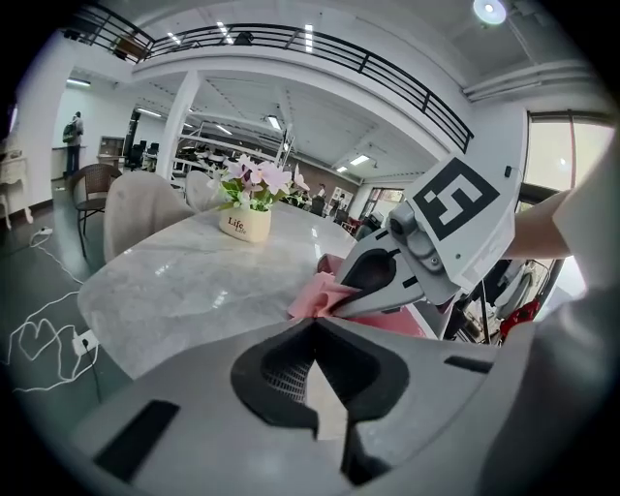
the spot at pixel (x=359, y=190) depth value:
4.86m
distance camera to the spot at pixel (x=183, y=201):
0.49m
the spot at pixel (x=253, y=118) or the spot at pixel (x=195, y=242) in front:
the spot at pixel (x=195, y=242)
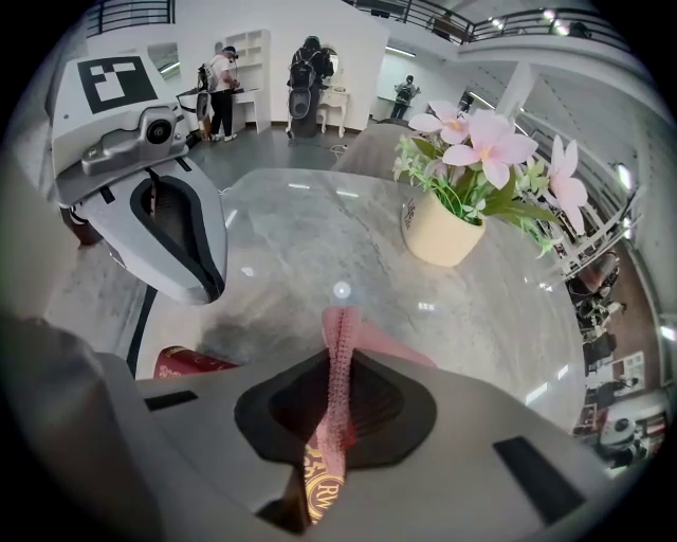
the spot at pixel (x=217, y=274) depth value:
0.08m
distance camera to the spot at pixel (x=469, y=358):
0.15m
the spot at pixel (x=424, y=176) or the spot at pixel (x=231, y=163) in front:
the spot at pixel (x=424, y=176)
